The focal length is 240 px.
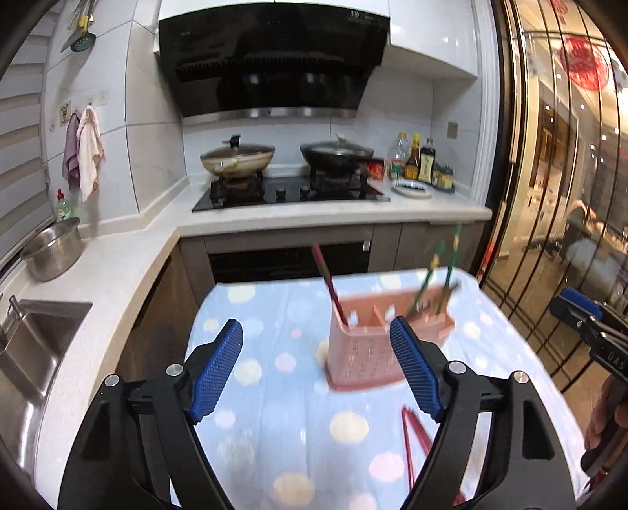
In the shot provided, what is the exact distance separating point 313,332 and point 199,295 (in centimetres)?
61.3

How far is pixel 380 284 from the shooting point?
0.539 m

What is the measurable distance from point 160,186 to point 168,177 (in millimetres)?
104

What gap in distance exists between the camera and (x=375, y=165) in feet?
3.777

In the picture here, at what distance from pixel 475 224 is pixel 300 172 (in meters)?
0.915

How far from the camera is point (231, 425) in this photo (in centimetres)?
25.8

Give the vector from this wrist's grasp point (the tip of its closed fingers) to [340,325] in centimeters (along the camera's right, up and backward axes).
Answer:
(2.9, -4.3, -12.6)

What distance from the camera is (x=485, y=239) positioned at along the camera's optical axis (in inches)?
39.56

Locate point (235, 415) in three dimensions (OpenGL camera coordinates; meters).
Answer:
(-0.112, -0.227, -0.274)

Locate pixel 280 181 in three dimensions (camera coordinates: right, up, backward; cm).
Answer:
(-16.2, 34.8, -110.4)

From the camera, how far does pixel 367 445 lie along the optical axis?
0.792 feet

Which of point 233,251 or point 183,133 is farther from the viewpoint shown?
point 183,133

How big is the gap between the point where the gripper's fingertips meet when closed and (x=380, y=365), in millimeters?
218

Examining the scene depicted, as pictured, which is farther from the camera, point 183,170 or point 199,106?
point 183,170

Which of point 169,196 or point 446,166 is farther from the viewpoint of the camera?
point 446,166

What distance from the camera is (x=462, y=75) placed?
0.793 m

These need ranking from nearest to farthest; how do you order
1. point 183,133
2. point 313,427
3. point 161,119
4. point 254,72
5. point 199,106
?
point 313,427
point 161,119
point 254,72
point 199,106
point 183,133

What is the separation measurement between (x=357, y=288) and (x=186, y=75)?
1.055 meters

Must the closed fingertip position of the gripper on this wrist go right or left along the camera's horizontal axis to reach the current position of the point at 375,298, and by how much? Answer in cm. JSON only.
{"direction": "right", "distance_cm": 8.0}

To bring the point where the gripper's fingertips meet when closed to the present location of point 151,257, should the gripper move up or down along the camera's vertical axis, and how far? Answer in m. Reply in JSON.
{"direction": "up", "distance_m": 0.029}

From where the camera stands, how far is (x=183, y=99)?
826 millimetres

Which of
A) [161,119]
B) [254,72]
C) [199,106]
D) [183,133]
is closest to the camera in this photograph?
[161,119]

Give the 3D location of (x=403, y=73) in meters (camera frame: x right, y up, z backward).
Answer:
(0.518, 1.056, -1.041)

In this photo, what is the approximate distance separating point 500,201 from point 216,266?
1.302 metres

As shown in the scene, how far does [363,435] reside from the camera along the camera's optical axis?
0.842 ft

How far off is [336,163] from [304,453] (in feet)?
3.036

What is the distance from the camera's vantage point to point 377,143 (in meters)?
1.248
